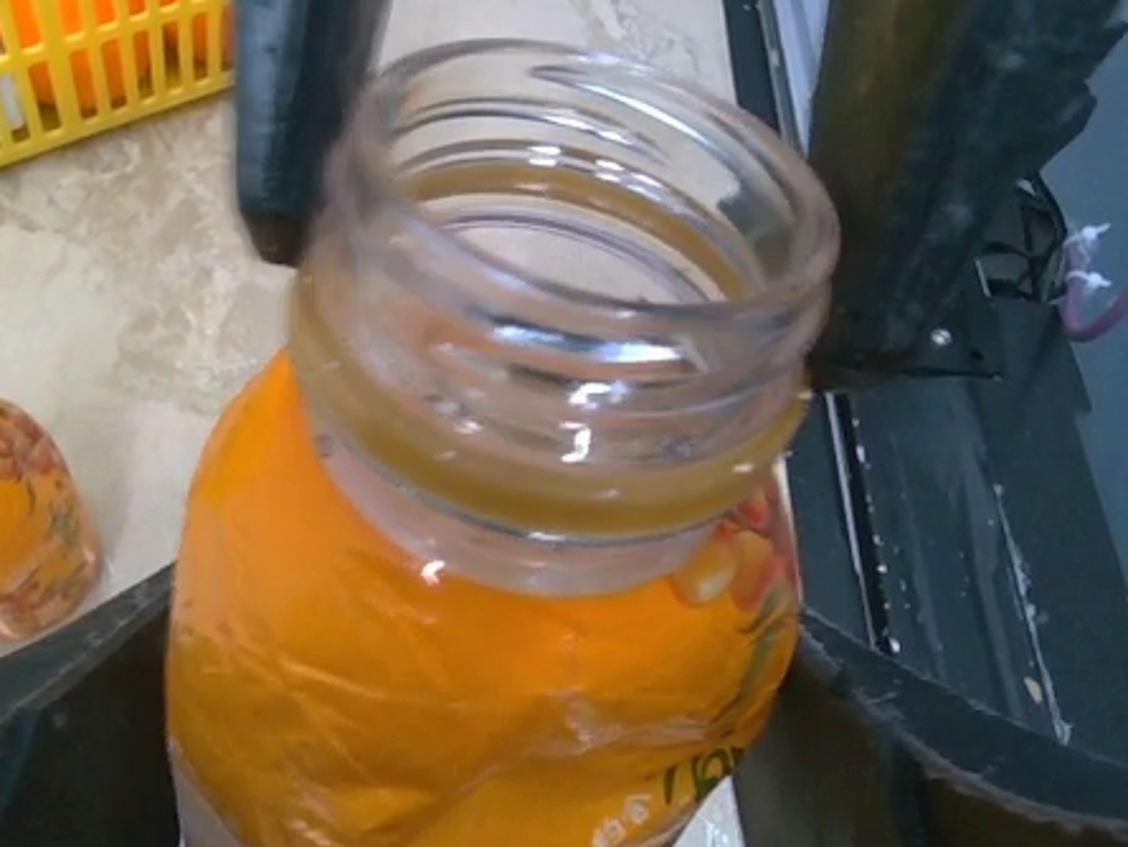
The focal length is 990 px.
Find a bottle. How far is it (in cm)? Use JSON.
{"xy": [485, 604], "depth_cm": 7.3}
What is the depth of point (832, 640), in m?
0.111
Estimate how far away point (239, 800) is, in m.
0.087
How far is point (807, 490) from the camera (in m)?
0.437
